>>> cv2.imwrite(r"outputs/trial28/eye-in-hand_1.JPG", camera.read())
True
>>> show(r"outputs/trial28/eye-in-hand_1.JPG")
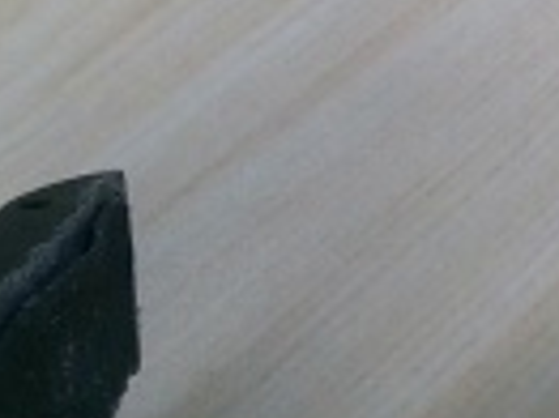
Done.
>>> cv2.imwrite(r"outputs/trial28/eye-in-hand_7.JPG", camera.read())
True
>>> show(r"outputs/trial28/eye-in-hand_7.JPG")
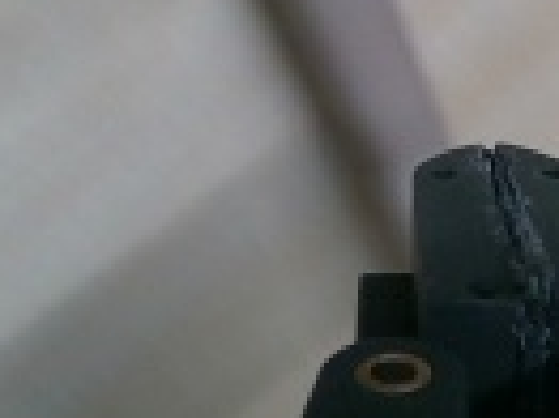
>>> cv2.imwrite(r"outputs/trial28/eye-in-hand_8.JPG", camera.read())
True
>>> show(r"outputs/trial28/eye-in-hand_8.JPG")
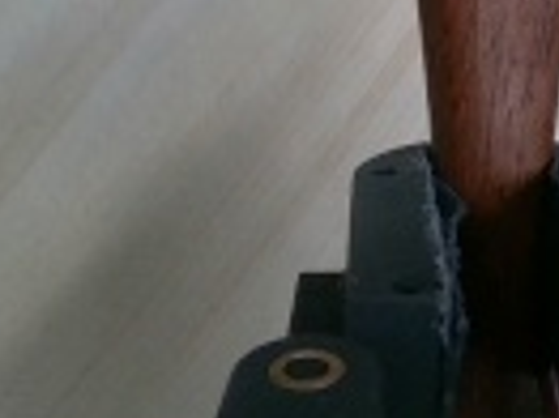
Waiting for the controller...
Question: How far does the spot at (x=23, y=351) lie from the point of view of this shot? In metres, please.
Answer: ~0.146m.

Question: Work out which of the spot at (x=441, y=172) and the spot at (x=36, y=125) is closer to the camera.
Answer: The spot at (x=441, y=172).

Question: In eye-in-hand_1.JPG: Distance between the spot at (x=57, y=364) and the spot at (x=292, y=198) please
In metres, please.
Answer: ~0.061m.

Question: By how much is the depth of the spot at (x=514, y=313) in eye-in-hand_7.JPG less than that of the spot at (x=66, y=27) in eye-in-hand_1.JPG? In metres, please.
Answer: 0.075m.

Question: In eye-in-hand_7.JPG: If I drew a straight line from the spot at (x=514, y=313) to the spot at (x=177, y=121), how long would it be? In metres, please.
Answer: ~0.094m.

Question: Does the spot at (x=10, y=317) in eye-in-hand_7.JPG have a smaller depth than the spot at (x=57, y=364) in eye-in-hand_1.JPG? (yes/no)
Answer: No.

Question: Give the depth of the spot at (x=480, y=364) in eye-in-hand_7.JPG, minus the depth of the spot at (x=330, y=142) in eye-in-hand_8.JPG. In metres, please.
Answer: -0.079m.

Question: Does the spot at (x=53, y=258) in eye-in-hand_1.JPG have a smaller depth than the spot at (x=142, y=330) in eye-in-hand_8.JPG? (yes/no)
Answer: Yes.

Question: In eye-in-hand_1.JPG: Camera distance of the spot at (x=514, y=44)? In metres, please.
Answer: ~0.150m.

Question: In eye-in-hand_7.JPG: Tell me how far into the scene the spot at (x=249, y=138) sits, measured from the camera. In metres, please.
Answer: ~0.159m.

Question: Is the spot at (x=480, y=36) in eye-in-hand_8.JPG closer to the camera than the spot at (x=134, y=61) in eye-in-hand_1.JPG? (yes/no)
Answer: Yes.

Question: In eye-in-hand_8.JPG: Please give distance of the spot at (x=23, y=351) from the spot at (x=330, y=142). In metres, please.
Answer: ~0.058m.

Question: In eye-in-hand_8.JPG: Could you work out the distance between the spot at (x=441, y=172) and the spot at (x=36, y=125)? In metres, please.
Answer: ~0.079m.

